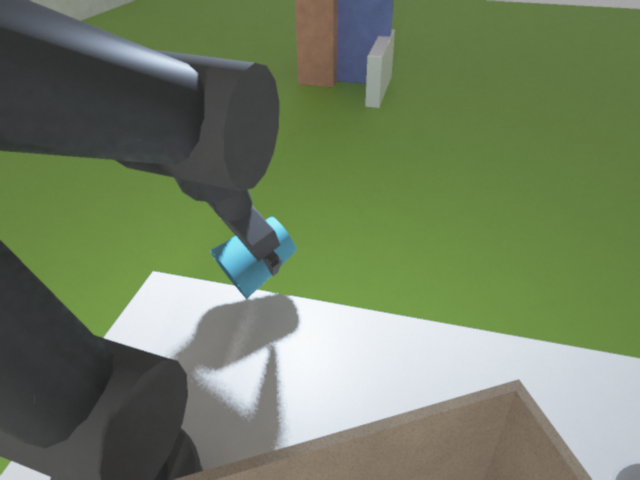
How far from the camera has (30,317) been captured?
0.294m

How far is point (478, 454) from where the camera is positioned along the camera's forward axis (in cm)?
38.6

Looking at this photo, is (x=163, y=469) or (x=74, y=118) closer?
(x=74, y=118)

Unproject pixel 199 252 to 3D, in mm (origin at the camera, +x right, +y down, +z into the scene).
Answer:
(-401, 42, 1783)

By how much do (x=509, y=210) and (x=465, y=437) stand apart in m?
1.707

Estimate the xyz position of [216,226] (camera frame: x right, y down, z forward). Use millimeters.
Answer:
(-365, -48, 1894)

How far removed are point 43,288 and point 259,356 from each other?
1.185ft

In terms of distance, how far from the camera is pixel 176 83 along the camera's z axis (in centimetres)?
37.3

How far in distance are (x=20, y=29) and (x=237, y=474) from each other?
0.256m

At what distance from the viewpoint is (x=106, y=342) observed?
417mm

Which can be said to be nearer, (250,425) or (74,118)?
(74,118)

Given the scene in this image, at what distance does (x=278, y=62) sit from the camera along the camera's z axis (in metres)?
3.119

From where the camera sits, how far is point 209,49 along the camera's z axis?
3.304 m

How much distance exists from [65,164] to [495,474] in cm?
225.1

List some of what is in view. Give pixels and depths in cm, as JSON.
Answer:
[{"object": "cup", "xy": [246, 264], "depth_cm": 64.5}]

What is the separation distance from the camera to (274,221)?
0.674 meters

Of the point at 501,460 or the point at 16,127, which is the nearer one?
the point at 16,127

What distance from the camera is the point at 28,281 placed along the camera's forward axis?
0.978 ft
